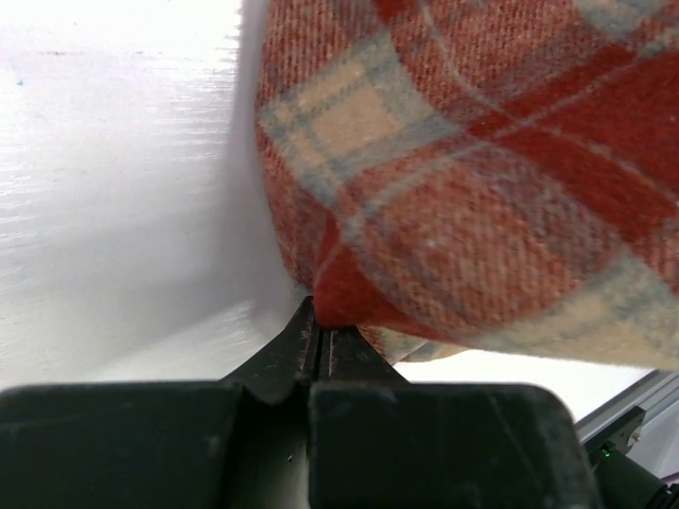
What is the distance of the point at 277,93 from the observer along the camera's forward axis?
0.127m

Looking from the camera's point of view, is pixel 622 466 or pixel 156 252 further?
pixel 622 466

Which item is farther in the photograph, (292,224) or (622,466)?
(622,466)

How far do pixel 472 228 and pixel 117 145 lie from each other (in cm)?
10.0

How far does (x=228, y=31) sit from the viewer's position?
0.380ft

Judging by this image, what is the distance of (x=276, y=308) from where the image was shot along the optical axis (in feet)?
0.526

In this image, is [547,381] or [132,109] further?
[547,381]

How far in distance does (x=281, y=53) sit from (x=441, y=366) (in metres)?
0.181

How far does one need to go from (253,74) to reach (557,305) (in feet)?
0.357

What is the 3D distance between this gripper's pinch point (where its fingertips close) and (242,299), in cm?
3.1

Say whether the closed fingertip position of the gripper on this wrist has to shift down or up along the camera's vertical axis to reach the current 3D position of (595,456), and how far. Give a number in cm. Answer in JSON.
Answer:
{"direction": "down", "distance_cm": 19.2}

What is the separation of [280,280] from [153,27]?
89 mm

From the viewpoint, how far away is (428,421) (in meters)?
0.032

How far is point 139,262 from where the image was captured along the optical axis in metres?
0.127

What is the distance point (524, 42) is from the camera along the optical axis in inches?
5.12

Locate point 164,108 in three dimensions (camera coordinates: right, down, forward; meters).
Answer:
(-0.050, -0.042, 0.115)

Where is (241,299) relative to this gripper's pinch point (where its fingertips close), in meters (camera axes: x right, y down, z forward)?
(-0.031, -0.002, 0.001)

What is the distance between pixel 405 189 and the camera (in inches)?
4.73

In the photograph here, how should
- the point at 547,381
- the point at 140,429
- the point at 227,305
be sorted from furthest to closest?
1. the point at 547,381
2. the point at 227,305
3. the point at 140,429

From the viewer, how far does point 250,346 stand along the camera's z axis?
161mm

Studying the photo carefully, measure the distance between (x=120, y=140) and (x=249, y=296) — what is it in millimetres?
67

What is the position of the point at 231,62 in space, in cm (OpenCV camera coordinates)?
(-3.2, -5.7, 11.9)

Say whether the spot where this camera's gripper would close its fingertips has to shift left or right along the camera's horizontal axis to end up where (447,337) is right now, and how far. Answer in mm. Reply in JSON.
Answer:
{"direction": "right", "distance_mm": 37}

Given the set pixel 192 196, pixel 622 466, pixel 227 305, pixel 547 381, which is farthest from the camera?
pixel 622 466

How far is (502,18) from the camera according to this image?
12.9 centimetres

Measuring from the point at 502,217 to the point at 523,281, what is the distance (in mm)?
18

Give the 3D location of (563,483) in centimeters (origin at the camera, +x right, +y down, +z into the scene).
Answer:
(1.6, 1.6, 2.9)
